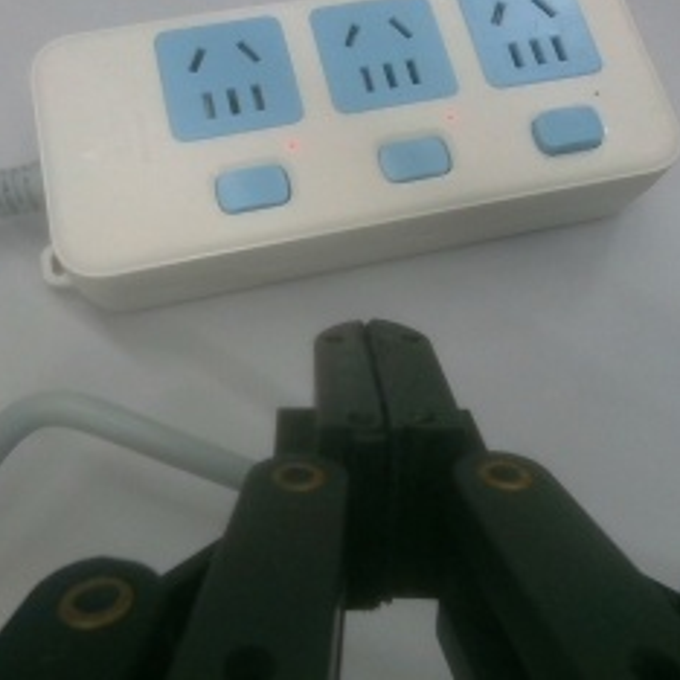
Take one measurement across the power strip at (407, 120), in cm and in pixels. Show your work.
Physical size ≈ 16.4 cm
Opposite edges: (42, 182), (658, 79)
Size in pixels = √((658 - 42)² + (182 - 79)²) = 625 px
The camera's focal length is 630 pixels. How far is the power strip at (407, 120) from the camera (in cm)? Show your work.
Depth = focal length × physical size / size in pixels = 630 × 16.4 / 625 = 16.5 cm
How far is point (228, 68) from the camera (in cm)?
16.4
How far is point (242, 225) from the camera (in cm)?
15.3
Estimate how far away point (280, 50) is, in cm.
16.6
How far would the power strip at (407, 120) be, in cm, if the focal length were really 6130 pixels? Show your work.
Depth = focal length × physical size / size in pixels = 6130 × 16.4 / 625 = 160.9 cm
